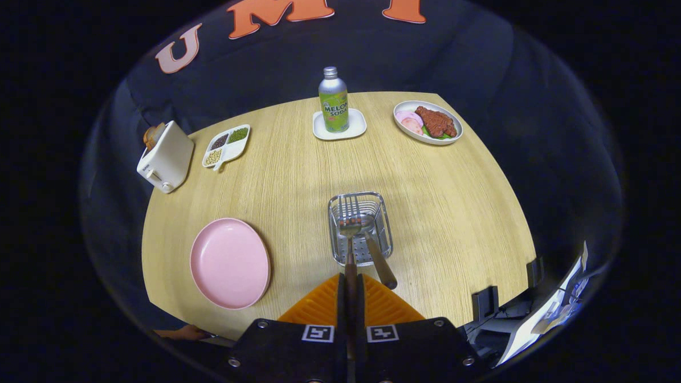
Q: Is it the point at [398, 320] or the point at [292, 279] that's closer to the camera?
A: The point at [398, 320] is nearer the lens.
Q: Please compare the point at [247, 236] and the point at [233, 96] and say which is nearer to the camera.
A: the point at [247, 236]
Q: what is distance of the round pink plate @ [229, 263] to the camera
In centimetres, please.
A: I'd say 29.2 centimetres.
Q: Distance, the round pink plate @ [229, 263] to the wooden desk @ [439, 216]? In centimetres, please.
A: Best guess: 41.4 centimetres.
